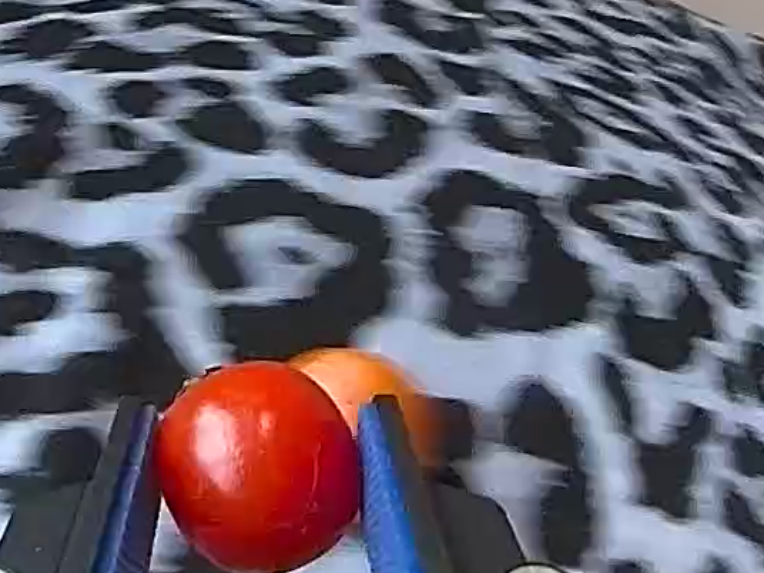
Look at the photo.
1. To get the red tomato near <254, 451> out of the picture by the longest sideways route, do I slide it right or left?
right
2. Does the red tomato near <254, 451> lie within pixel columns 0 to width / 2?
yes
